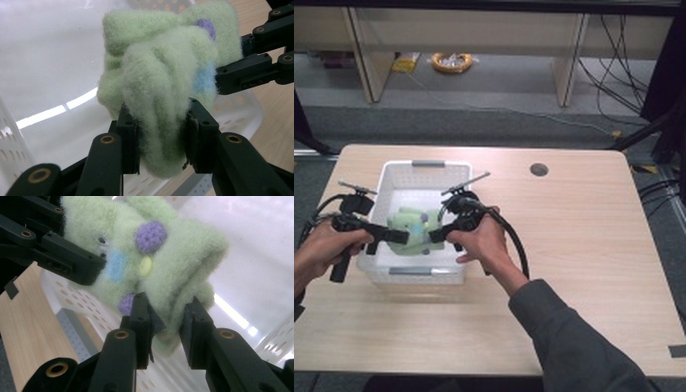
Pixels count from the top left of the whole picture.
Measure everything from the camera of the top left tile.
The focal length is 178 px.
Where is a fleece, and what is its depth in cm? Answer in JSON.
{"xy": [157, 87], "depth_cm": 7.2}
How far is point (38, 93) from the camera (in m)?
0.176
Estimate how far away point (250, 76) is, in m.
0.120
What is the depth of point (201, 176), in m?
0.132
